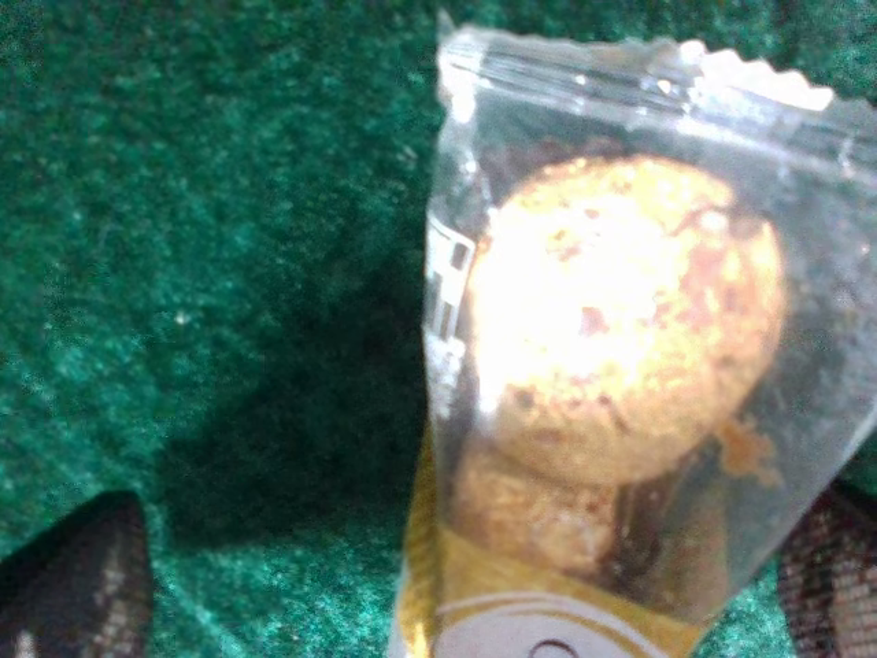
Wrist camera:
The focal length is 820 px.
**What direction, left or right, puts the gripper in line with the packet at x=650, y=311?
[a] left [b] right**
b

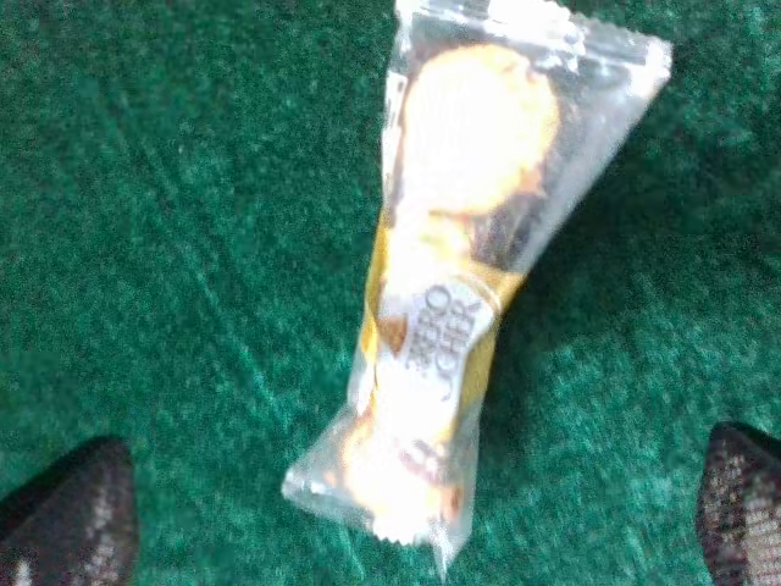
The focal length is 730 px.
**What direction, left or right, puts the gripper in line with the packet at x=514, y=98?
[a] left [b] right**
b

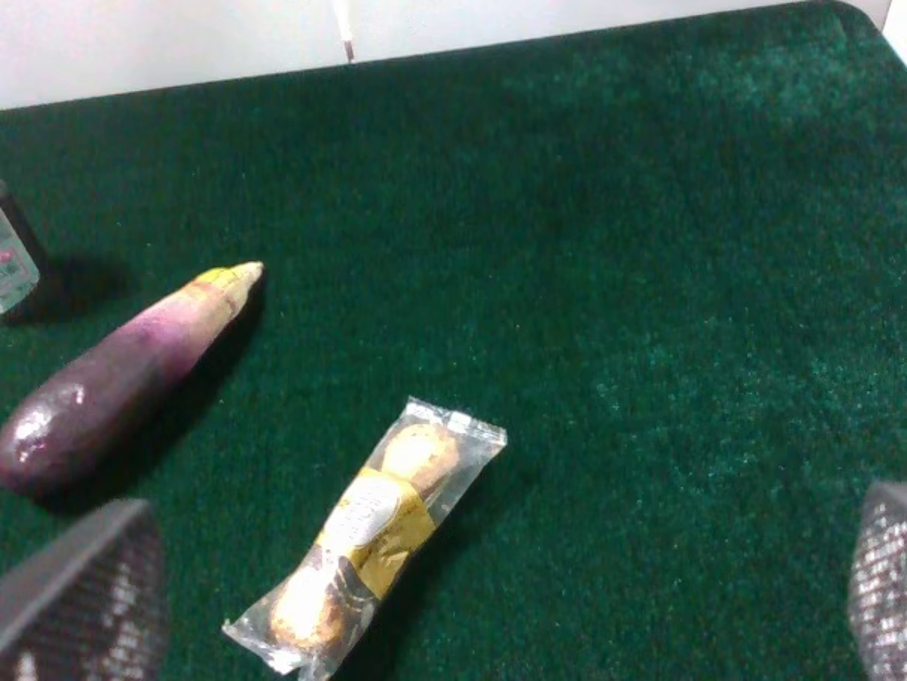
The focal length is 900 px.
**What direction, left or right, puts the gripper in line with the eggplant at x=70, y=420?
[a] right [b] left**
b

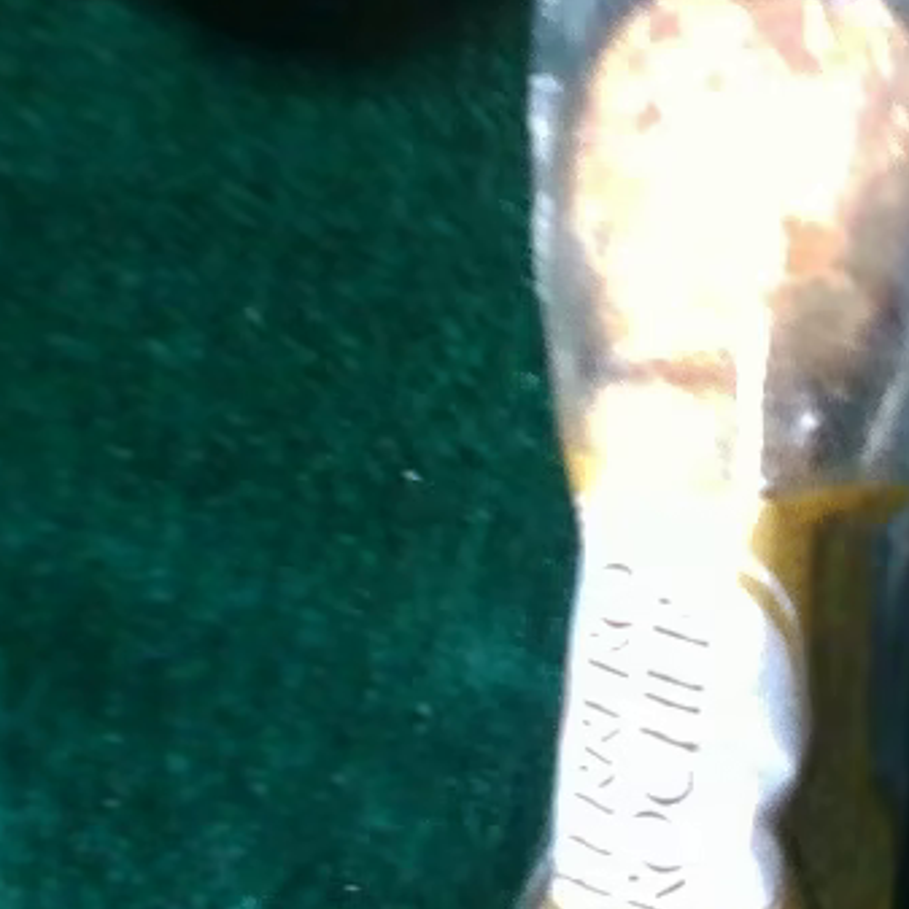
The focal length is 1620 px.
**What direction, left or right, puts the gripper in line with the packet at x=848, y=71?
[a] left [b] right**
b

